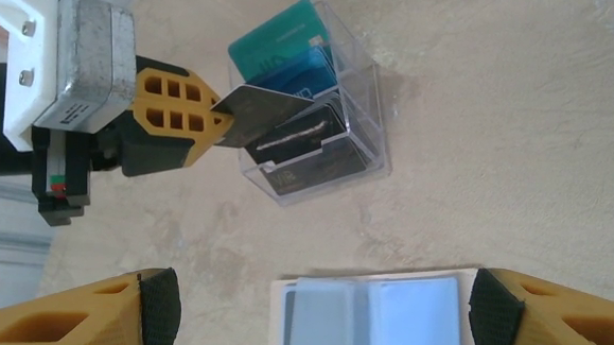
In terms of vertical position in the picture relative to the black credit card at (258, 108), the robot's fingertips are further down.
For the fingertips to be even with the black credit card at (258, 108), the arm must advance 17.2 centimeters.
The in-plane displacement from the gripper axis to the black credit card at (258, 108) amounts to 4.2 centimeters to the left and 2.9 centimeters down.
